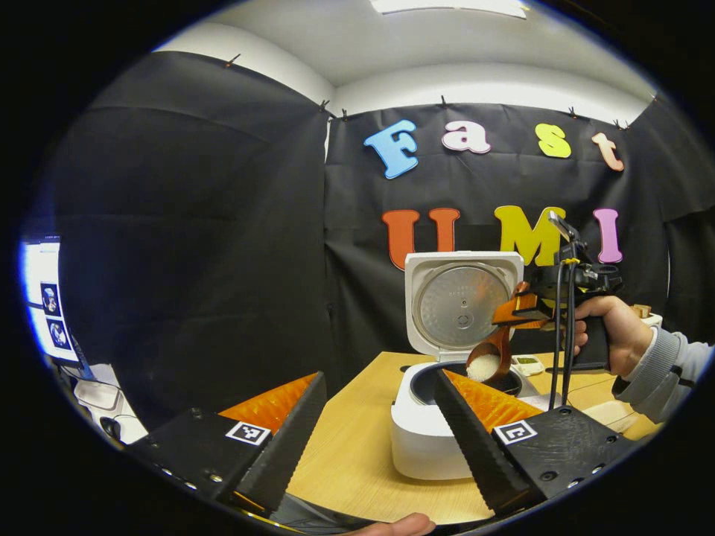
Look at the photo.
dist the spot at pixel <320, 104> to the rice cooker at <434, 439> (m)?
Just about 1.474 m.
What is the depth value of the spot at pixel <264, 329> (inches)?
The depth is 30.6 in.
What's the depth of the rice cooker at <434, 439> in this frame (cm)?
It's about 17.1 cm away.
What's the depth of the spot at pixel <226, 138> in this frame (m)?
The depth is 0.610 m.
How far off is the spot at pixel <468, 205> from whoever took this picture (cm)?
86.1 cm or so.
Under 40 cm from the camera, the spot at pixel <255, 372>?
No
